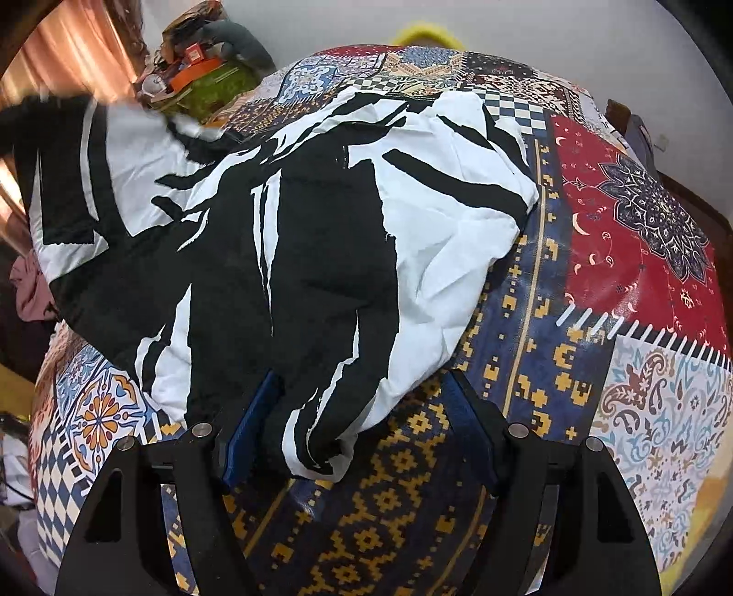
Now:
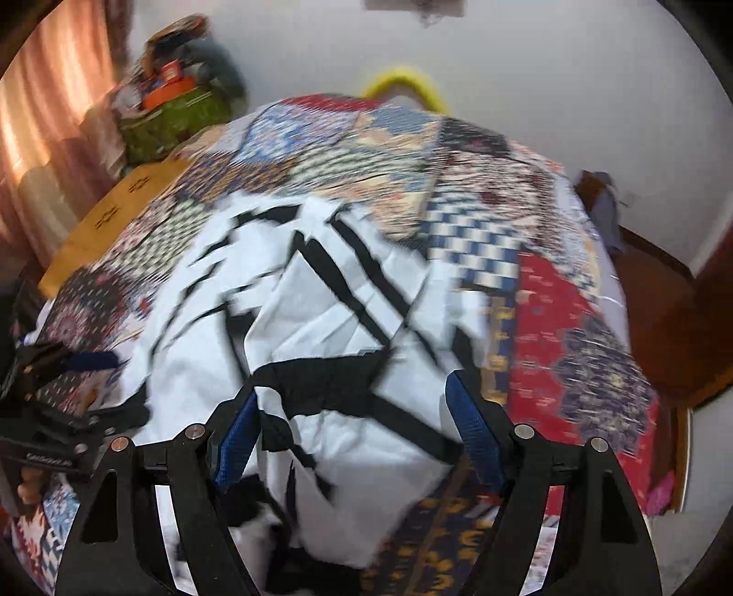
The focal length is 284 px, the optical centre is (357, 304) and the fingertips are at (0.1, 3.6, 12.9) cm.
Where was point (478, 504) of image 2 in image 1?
[567, 307]
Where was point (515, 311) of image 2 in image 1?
[552, 149]
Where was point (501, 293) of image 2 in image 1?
[537, 137]
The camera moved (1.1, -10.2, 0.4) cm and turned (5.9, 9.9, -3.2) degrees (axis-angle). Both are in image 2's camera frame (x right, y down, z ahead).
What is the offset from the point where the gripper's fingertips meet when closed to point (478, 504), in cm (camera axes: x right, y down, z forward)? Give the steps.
Same point in image 1: (567, 307)
Lens distortion: too large to triangulate
Estimated depth ≈ 12.9 cm
Right of the camera ≈ 7.3 cm
Down from the camera ≈ 12.1 cm
Offset = (right, down, depth) - fingertips = (7.3, 12.1, 12.9) - (0.1, 3.6, 12.9) = (7.2, 8.5, 0.0) cm
Would the fingertips close on that exact spot? no
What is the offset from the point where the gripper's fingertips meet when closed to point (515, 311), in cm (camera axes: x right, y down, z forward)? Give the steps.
Same point in image 1: (552, 149)
Lens distortion: too large to triangulate
Estimated depth ≈ 19.1 cm
Right of the camera ≈ 11.9 cm
Down from the camera ≈ 0.6 cm
Offset = (right, down, depth) - fingertips = (11.9, 0.6, 19.1) - (0.1, 3.6, 12.9) = (11.8, -3.0, 6.2) cm
Would the fingertips close on that exact spot? no
